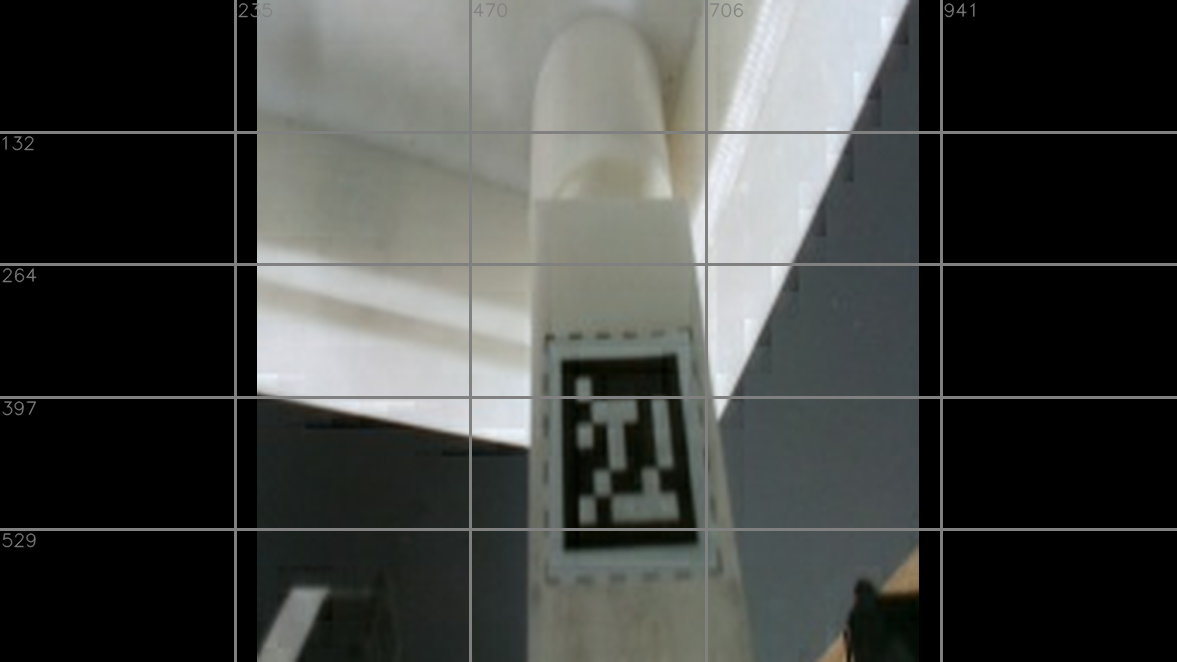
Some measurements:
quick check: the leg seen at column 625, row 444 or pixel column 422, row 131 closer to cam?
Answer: leg seen at column 625, row 444
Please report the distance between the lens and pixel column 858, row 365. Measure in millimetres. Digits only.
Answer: 196
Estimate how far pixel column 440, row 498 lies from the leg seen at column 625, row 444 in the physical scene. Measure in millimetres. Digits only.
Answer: 152
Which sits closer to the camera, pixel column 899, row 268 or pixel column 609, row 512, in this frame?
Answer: pixel column 609, row 512
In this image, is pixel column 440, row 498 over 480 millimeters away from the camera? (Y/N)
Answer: N
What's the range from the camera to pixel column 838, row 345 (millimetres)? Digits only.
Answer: 190
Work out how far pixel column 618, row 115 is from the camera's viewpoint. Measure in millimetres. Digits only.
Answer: 115
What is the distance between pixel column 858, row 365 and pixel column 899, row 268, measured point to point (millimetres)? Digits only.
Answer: 27
